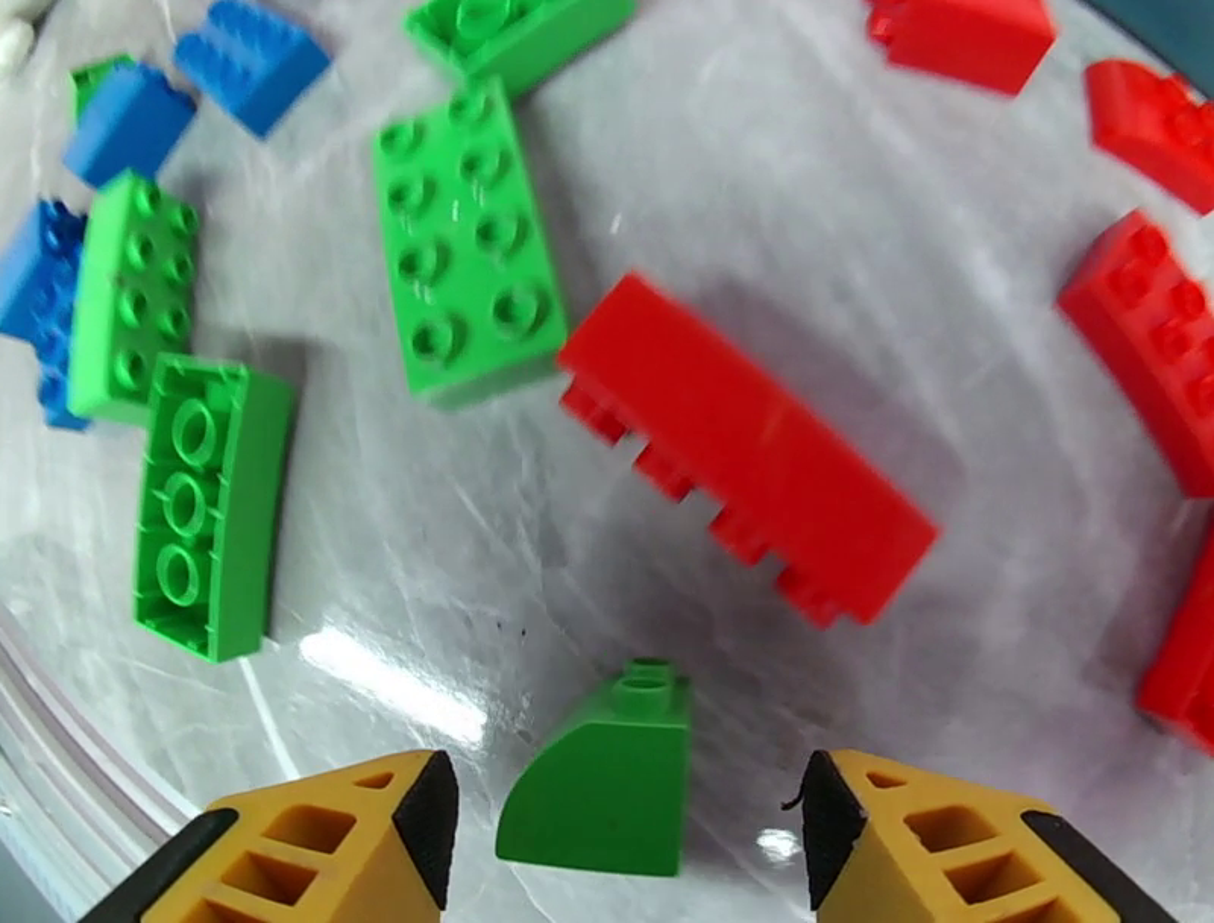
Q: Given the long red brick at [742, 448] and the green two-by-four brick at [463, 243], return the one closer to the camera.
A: The long red brick is nearer the lens.
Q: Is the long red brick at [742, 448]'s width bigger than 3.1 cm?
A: no
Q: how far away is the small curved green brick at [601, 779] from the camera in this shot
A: It's 9.0 cm away.
